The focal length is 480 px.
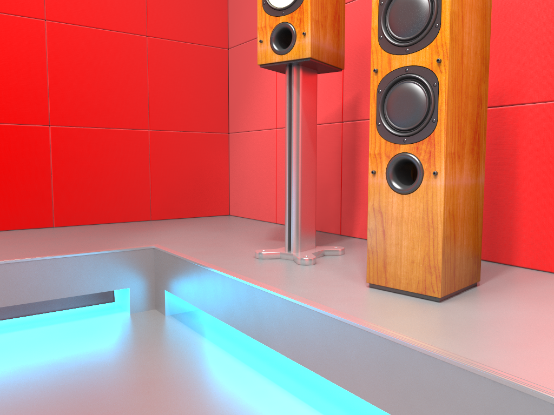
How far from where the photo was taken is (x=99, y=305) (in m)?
1.93

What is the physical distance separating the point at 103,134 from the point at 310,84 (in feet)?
4.40

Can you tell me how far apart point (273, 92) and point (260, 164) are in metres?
0.40

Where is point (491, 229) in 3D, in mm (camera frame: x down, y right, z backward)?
(73, 697, -1560)

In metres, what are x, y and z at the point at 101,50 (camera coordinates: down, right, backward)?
(-0.80, -0.90, -2.45)

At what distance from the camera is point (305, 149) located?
160cm

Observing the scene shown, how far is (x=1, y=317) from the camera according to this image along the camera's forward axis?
1.75m

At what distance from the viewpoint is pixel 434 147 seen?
109 centimetres

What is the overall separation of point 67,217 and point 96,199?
17 cm

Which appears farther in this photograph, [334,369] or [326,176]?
[326,176]

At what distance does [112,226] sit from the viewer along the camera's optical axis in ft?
8.02

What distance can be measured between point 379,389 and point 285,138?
0.90 metres

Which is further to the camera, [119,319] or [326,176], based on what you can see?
[326,176]

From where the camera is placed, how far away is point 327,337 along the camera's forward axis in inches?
40.9

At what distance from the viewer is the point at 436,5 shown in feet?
3.48

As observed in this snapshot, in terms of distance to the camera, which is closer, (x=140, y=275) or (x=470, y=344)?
(x=470, y=344)

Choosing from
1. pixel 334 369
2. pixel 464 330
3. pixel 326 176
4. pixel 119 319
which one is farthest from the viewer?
pixel 326 176

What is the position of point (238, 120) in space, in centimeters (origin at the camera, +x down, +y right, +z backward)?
(-51, -23, -281)

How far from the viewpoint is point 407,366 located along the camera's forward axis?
0.86 metres

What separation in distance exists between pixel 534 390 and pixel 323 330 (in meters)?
0.45

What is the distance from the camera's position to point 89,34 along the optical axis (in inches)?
94.9

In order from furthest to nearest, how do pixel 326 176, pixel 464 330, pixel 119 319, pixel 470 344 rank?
pixel 326 176
pixel 119 319
pixel 464 330
pixel 470 344

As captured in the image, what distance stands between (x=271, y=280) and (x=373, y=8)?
747 mm
